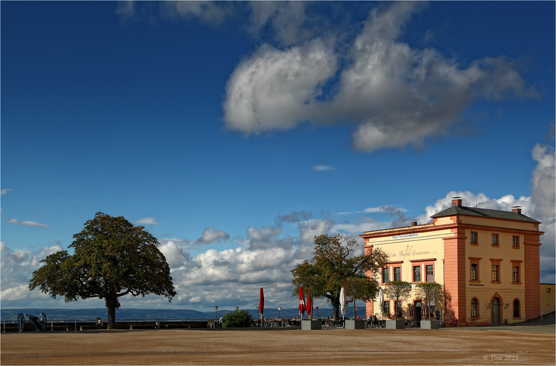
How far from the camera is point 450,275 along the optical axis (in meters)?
61.2

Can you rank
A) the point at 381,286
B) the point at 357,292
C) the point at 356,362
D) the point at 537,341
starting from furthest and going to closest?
1. the point at 381,286
2. the point at 357,292
3. the point at 537,341
4. the point at 356,362

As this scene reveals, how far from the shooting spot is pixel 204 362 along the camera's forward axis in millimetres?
17328

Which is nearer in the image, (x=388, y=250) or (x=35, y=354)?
(x=35, y=354)

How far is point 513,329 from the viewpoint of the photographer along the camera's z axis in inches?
1967

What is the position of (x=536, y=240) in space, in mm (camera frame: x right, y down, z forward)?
(28503, 6337, 67562)

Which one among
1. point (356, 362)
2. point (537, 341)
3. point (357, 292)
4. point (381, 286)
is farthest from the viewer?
point (381, 286)

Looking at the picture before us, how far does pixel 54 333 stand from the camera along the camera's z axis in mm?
37656

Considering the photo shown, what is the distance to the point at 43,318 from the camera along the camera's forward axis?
136 feet

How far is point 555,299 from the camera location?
229 ft

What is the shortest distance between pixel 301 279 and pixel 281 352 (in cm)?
3877

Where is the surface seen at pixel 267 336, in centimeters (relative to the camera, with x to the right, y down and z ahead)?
(-53, 791, 3155)

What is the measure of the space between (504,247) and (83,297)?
4324cm

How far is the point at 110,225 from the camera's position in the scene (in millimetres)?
44938

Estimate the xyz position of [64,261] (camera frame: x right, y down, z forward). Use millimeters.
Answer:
(-15130, 5543, 43531)

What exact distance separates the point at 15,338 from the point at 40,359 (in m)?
14.3

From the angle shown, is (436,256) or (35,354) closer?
(35,354)

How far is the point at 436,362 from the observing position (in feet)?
57.4

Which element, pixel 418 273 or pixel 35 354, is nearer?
pixel 35 354

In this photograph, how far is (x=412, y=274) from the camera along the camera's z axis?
64812 millimetres

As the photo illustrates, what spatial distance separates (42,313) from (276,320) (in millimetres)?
23515

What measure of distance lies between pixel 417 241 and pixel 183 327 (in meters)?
28.2

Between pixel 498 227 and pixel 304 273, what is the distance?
69.7ft
